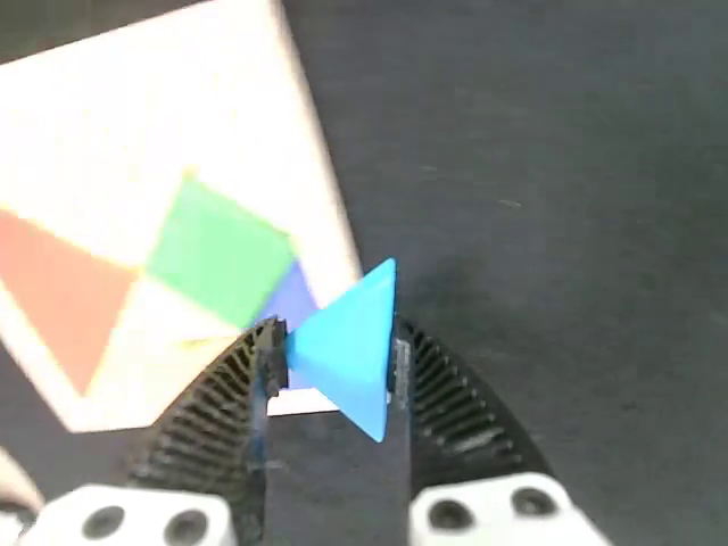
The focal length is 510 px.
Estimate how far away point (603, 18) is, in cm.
11.9
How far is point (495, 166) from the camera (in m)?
0.137
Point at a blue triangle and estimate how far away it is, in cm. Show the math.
Pixel: (347, 354)
Opposite edges: (288, 342), (392, 350)
Apparent span = sqrt((392 - 288)^2 + (350 - 342)^2) = 104 px
Physical span: about 2.7 cm
Distance = focal length * physical span / apparent span = 510 * 2.7 / 104 = 13.2 cm
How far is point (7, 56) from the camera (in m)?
0.132
